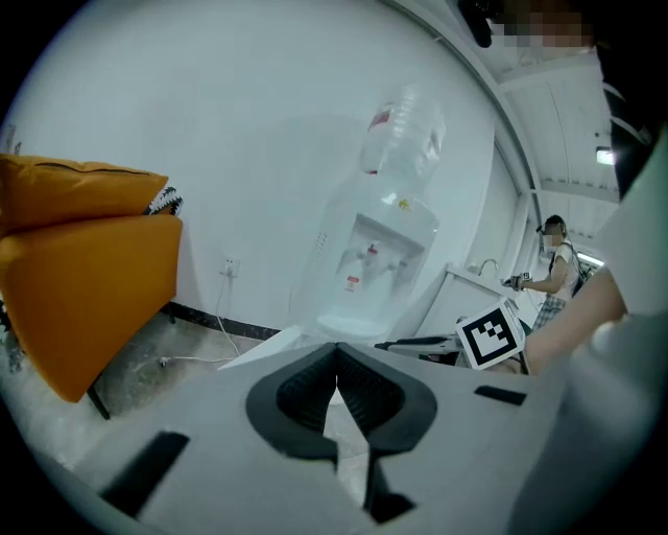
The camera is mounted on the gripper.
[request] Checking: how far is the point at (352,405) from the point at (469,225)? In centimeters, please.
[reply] Roughly 146.3 centimeters.
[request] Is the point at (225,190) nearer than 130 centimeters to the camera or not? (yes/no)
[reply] yes
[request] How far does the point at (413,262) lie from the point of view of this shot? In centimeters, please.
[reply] It's about 43.8 centimeters away.
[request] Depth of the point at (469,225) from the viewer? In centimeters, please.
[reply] About 100.6 centimeters.
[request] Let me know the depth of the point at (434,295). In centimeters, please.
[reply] Roughly 108.4 centimeters from the viewpoint.
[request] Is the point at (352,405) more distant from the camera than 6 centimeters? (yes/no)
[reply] yes
